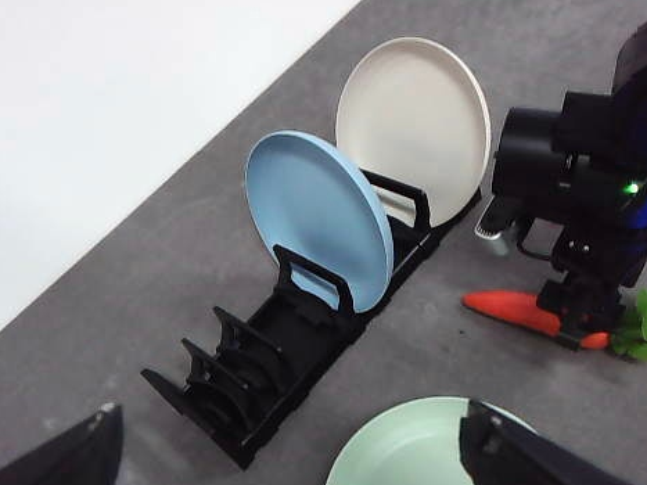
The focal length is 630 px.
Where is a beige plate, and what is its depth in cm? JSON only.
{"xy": [414, 108], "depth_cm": 68.9}
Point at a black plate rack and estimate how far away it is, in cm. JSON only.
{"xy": [256, 380], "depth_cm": 64.7}
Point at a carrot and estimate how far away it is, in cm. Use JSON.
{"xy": [503, 305], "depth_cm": 60.7}
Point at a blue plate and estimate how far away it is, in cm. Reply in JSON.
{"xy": [317, 218], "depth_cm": 66.0}
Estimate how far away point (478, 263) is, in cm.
67.6
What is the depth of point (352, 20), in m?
1.061
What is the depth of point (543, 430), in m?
0.545
